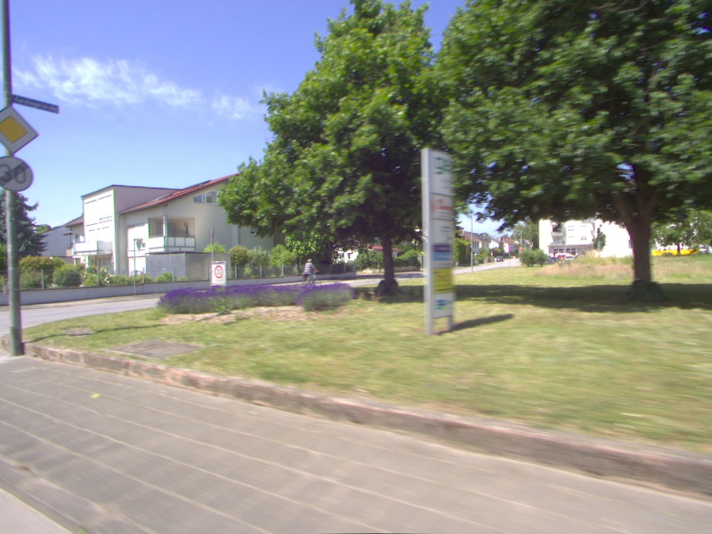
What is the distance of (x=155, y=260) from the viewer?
106 ft

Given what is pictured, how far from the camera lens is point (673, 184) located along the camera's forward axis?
31.5 ft

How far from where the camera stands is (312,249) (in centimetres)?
3854

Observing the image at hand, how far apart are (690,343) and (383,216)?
36.8 ft

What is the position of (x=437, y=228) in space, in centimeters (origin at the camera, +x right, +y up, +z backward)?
(136, 61, -726)

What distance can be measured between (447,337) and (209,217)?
37396 millimetres

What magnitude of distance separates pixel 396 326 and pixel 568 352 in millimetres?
3427

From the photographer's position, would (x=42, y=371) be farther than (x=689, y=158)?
No

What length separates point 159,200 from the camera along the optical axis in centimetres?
4184

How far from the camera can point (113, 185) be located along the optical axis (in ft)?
139

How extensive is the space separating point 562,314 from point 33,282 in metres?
23.7

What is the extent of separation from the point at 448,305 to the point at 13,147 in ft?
26.3

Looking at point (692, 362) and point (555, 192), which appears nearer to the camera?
point (692, 362)

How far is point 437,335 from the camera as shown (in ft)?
25.1

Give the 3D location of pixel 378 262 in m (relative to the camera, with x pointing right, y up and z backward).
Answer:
(2.87, 0.57, -56.34)

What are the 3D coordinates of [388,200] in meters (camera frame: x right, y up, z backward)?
(0.98, 1.88, -12.95)

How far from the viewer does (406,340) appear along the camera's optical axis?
255 inches

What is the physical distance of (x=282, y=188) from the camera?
14.0 metres

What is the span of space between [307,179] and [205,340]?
22.6 feet

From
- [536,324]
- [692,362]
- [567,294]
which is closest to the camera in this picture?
[692,362]

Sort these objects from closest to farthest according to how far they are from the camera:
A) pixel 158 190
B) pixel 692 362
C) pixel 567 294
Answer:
pixel 692 362, pixel 567 294, pixel 158 190

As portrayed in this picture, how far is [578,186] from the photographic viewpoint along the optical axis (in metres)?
8.43

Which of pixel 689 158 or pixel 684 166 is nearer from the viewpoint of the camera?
pixel 684 166
